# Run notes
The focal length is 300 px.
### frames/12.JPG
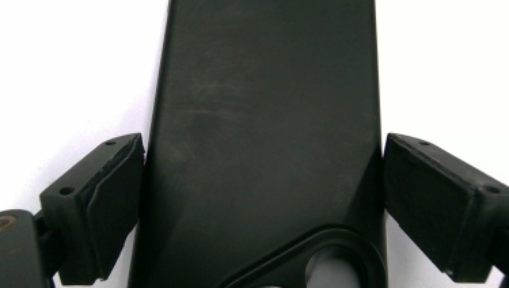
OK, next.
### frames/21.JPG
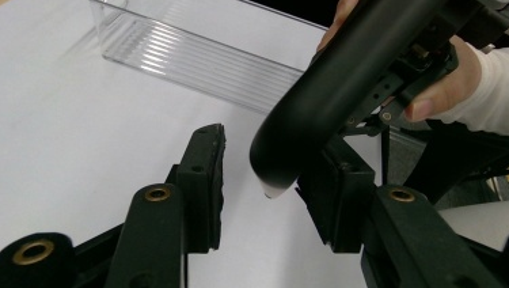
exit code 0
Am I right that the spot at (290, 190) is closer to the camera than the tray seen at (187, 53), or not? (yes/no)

Yes.

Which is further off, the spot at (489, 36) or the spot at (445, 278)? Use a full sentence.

Comparing how far the spot at (489, 36) and the spot at (445, 278) are from the camera, the farther is the spot at (489, 36).

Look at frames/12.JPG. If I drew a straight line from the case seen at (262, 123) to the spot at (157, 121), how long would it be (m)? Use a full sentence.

distance from the case seen at (262, 123) to the spot at (157, 121) is roughly 0.032 m

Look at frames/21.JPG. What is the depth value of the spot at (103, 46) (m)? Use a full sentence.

In camera coordinates, the spot at (103, 46) has a depth of 0.346 m.

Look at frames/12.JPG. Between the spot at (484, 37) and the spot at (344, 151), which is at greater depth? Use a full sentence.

Of the spot at (484, 37) and the spot at (344, 151), the one sitting further away is the spot at (484, 37).

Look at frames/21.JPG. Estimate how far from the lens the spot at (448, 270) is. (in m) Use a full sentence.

Judging by eye, the spot at (448, 270) is 0.052 m from the camera.

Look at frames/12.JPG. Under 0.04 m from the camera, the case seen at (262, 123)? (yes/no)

No.

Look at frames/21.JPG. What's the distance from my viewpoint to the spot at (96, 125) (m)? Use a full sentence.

Along the camera's viewing axis, the spot at (96, 125) is 0.288 m out.

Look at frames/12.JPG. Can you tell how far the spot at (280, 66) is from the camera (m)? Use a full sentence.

The depth of the spot at (280, 66) is 0.097 m.

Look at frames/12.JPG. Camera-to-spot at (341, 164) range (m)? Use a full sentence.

The camera is separated from the spot at (341, 164) by 0.089 m.

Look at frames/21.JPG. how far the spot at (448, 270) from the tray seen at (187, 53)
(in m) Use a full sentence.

The tray seen at (187, 53) lies at a distance from the spot at (448, 270) of about 0.379 m.

